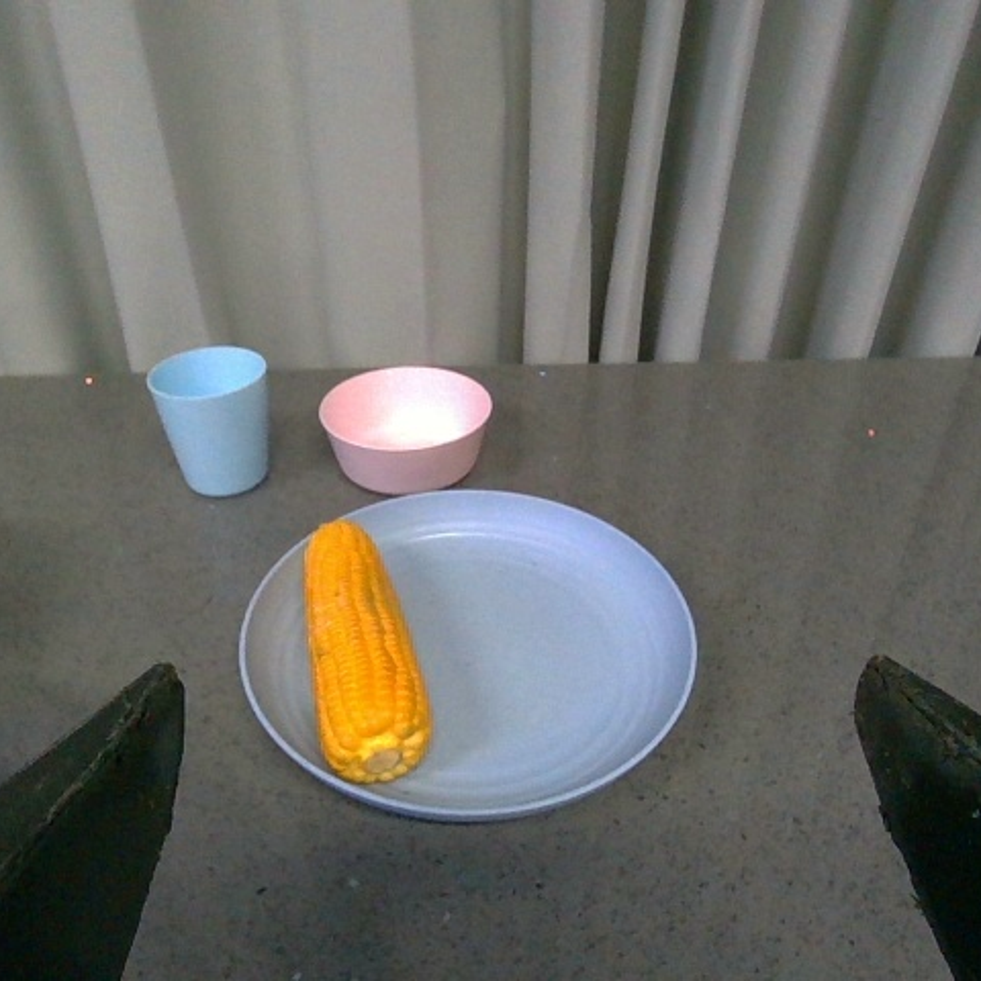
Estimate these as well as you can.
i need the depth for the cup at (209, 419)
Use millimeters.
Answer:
504
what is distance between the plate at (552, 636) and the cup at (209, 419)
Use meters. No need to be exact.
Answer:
0.25
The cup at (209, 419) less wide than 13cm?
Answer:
Yes.
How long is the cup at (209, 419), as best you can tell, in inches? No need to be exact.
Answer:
4
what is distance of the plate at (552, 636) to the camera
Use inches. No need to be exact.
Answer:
17
